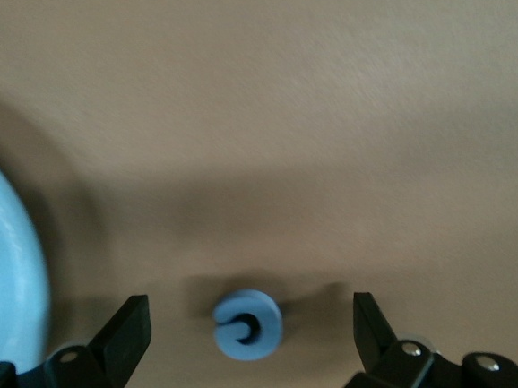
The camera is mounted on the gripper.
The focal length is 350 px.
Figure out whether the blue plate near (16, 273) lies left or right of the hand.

My answer: left.

